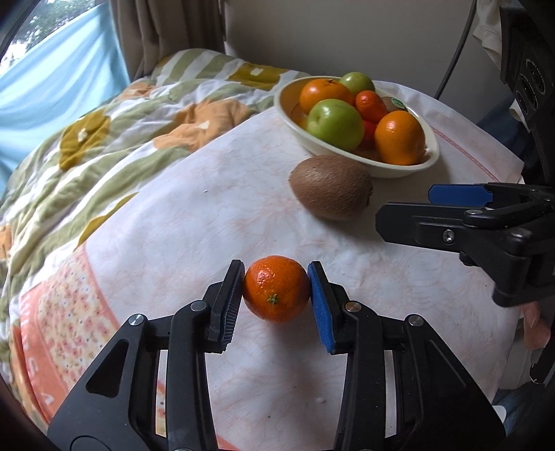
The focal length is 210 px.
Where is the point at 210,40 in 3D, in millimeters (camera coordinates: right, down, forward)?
(-394, -1031, 922)

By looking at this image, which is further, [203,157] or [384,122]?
[203,157]

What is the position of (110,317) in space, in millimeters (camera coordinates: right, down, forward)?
(-124, 78, 108)

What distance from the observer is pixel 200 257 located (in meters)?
0.142

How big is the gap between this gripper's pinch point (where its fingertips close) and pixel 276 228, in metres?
0.036

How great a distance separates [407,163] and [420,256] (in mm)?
84

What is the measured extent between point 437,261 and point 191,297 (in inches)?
7.76

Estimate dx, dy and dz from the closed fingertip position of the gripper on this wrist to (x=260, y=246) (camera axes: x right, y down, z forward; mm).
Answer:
(-11, -11, 19)

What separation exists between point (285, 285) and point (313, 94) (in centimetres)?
18.8

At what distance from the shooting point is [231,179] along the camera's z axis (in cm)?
18.3

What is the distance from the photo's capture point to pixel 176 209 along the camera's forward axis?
0.164m

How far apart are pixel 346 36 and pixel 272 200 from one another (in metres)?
0.884

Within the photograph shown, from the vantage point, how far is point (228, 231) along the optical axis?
0.155 m

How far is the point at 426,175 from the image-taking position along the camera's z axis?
20.2cm

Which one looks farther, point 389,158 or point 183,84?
point 183,84

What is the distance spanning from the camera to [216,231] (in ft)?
0.507

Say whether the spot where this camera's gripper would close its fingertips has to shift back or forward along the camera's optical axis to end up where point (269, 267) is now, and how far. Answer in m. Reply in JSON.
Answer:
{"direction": "back", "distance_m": 0.027}

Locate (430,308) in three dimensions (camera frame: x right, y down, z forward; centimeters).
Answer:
(11.9, 7.4, 12.0)

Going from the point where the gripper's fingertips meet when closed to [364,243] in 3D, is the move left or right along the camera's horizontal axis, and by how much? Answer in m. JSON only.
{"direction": "right", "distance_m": 0.068}

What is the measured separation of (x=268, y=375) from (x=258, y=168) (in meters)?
0.166

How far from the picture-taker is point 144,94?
67.3 cm

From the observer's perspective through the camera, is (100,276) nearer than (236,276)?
No

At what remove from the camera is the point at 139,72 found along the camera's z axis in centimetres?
75.1

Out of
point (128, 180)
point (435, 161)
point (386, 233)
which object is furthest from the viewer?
point (128, 180)

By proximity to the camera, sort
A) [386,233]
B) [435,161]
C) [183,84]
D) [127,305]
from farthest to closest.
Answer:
[183,84] > [435,161] > [127,305] > [386,233]

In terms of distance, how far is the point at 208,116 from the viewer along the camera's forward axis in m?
0.534

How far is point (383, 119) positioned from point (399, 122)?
1.7cm
